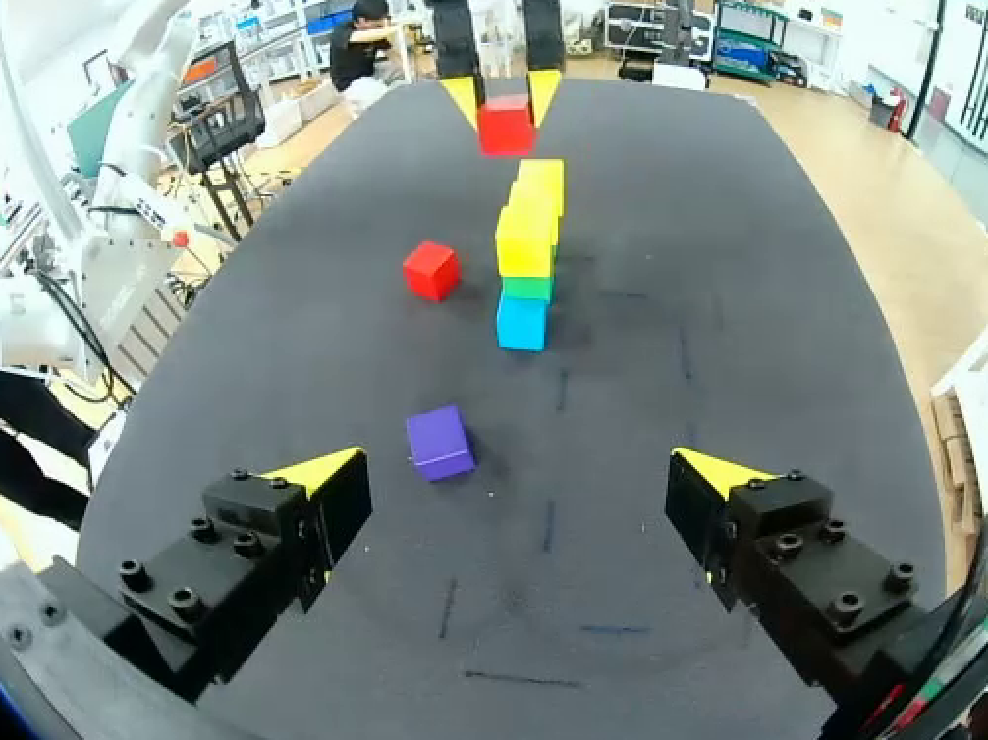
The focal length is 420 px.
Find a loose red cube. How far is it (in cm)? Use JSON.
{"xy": [431, 271], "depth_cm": 29.8}
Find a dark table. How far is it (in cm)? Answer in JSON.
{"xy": [757, 344], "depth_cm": 27.1}
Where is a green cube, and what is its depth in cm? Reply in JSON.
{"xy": [527, 289], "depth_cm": 26.2}
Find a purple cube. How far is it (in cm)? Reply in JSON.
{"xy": [439, 440], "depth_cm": 20.9}
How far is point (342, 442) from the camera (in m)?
0.240
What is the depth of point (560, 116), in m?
0.546
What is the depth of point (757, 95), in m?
2.755
